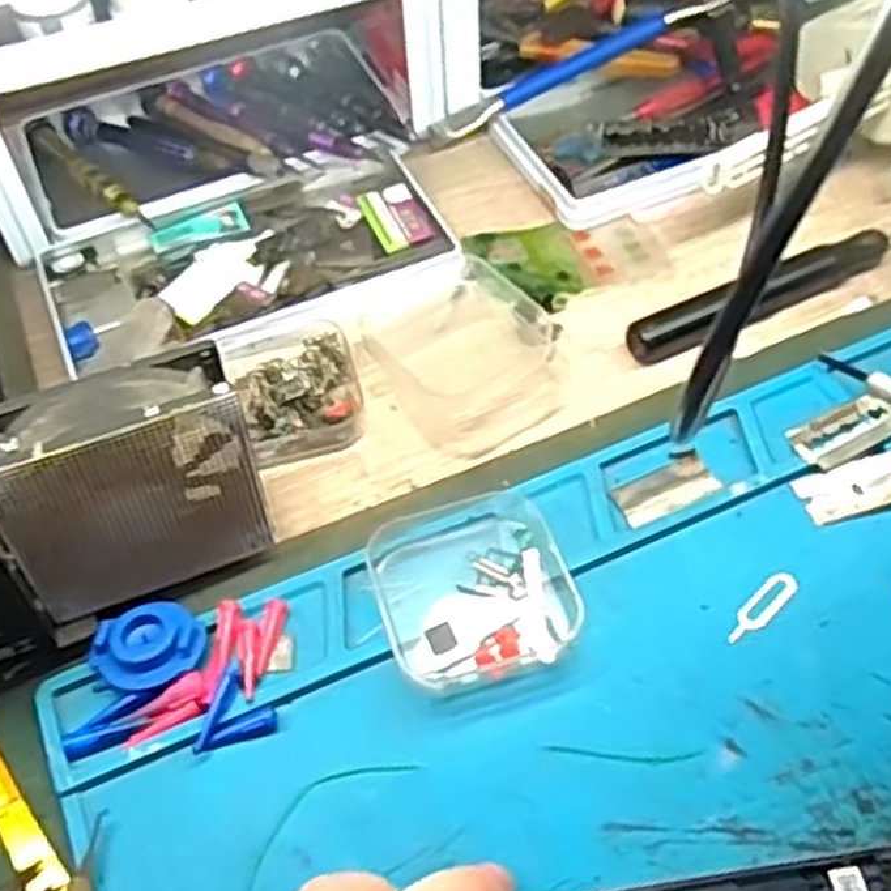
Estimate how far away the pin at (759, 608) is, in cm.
34.1
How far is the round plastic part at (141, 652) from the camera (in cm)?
33.9
